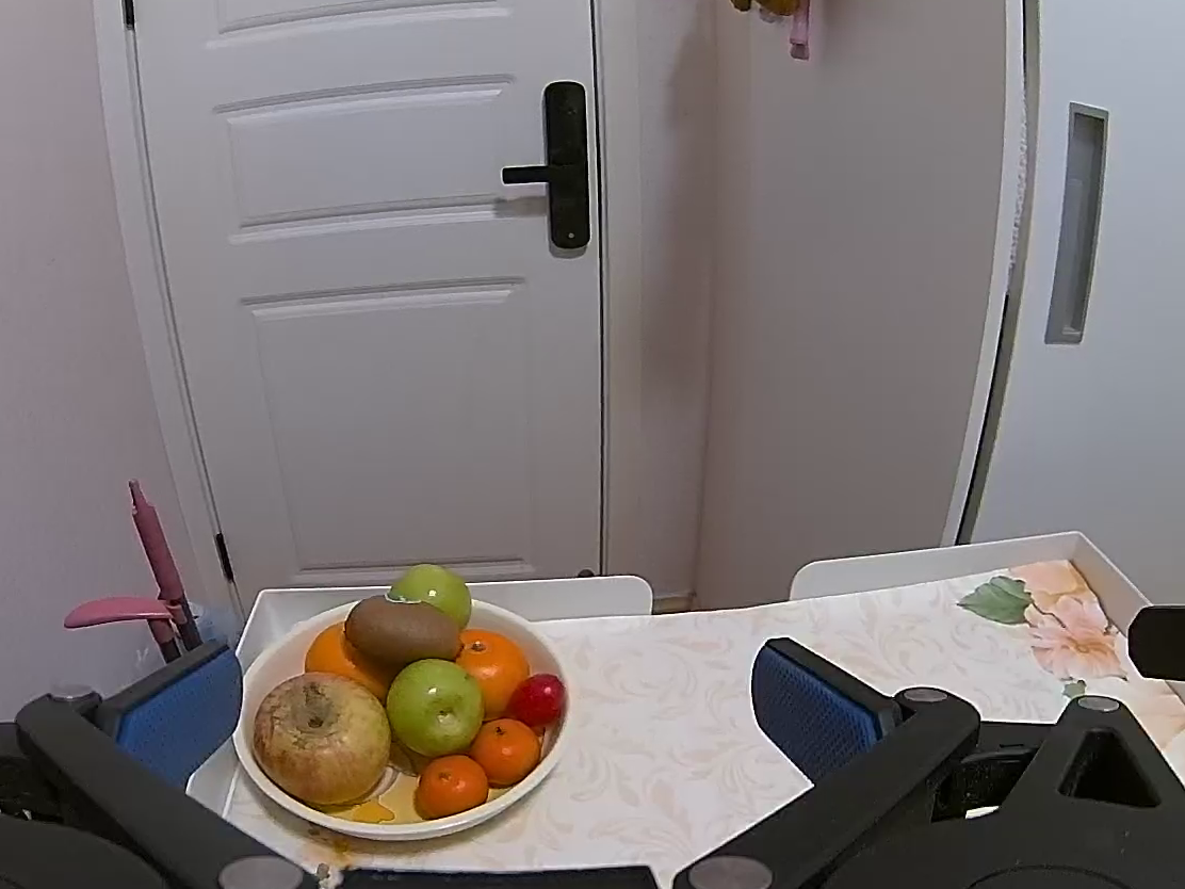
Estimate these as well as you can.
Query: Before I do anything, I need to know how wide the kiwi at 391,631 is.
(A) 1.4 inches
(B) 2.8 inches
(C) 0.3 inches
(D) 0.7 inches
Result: A
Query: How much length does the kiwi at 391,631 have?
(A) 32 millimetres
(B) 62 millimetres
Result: B
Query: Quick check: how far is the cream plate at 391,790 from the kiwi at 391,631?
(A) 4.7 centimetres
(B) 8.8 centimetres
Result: B
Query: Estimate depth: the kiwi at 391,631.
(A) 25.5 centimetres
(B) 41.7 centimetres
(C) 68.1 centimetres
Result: B
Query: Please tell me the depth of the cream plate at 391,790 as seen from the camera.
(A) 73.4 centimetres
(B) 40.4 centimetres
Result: B
